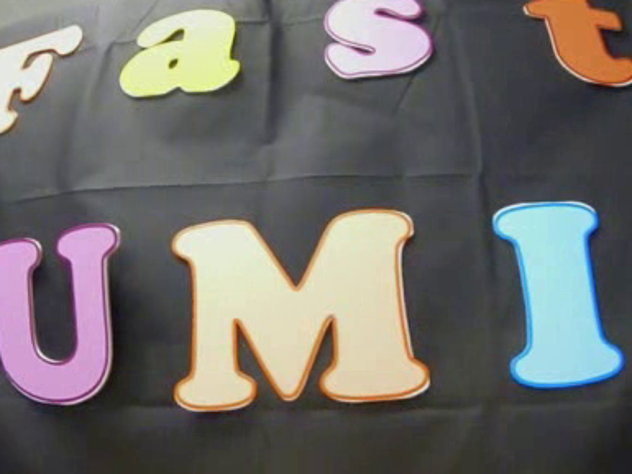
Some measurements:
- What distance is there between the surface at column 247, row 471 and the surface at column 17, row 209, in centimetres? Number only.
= 71.3
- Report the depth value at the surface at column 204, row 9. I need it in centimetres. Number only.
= 109.2
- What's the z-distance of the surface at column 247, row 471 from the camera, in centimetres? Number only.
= 70.6
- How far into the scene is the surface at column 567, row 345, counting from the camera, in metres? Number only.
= 0.703
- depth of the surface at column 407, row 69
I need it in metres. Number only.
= 0.952
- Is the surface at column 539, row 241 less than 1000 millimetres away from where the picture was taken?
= yes
